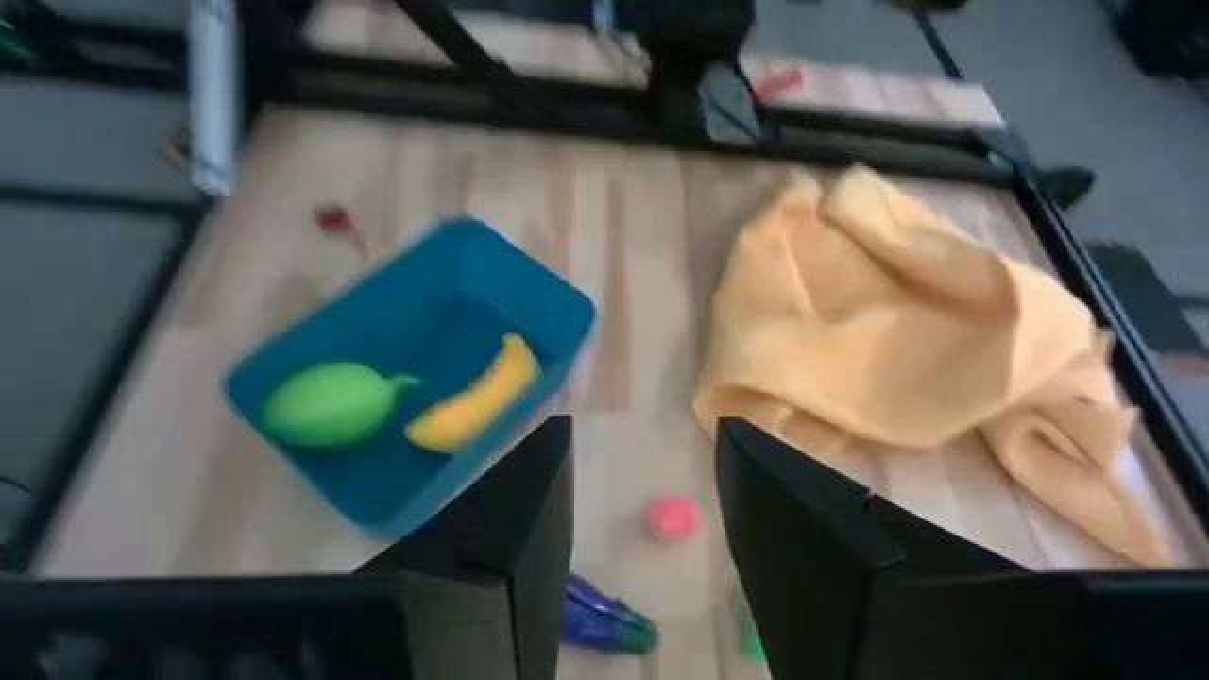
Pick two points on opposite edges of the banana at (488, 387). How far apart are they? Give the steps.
Real span ≈ 8.7 cm
Opposite edges: (425, 446), (529, 350)
Apparent span = √((529 - 425)² + (446 - 350)²) = 142 px
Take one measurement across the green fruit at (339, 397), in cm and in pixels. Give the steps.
Real span ≈ 4.8 cm
Opposite edges: (339, 363), (339, 446)
Apparent span = 446 - 363 = 83 px
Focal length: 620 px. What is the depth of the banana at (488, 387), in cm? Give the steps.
Depth = focal length × real span / apparent span = 620 × 8.7 / 142 = 38.0 cm
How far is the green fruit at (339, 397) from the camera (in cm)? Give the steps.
Depth = focal length × real span / apparent span = 620 × 4.8 / 83 = 35.9 cm
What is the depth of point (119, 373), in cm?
38.0
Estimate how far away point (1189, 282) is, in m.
1.927
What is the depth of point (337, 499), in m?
0.338
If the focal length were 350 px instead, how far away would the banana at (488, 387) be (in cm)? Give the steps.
Depth = focal length × real span / apparent span = 350 × 8.7 / 142 = 21.4 cm
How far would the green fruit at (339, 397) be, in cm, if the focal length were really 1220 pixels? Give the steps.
Depth = focal length × real span / apparent span = 1220 × 4.8 / 83 = 70.6 cm
